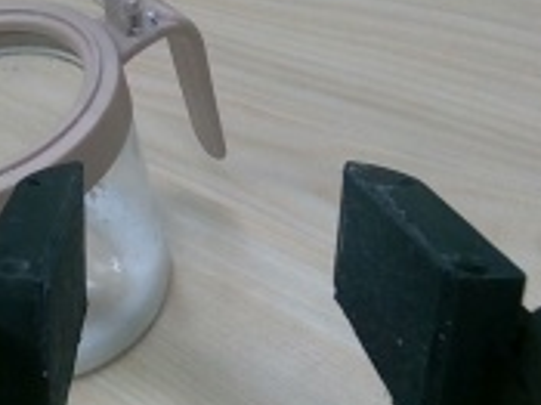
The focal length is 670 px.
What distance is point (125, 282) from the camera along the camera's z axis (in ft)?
0.666

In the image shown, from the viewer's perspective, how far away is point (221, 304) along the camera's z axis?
8.95 inches

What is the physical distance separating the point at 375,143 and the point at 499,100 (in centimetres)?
5.4

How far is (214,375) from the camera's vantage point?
8.32 inches

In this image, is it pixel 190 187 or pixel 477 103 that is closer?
pixel 190 187

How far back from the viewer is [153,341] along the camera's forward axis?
0.219 metres

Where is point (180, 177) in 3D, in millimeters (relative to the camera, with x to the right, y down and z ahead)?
(-36, -10, 264)

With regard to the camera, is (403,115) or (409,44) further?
(409,44)

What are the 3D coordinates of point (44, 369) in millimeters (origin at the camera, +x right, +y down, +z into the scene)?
(-24, 18, 71)

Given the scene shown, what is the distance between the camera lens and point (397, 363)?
0.288 feet

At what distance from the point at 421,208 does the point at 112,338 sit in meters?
0.143

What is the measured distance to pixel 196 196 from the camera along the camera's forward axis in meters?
0.258

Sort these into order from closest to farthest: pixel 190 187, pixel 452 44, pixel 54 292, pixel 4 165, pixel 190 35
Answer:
pixel 54 292
pixel 4 165
pixel 190 35
pixel 190 187
pixel 452 44

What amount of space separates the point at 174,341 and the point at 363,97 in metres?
0.133

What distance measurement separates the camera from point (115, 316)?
20.6 centimetres

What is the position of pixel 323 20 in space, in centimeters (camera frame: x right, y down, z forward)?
(2.4, -8.7, 32.5)

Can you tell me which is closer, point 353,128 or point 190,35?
point 190,35

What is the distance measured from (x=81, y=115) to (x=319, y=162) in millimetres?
129

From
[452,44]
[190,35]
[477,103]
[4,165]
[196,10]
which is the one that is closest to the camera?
[4,165]

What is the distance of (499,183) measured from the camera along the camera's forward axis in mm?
257

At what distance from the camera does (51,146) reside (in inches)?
5.84

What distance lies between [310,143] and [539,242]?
8.7 centimetres
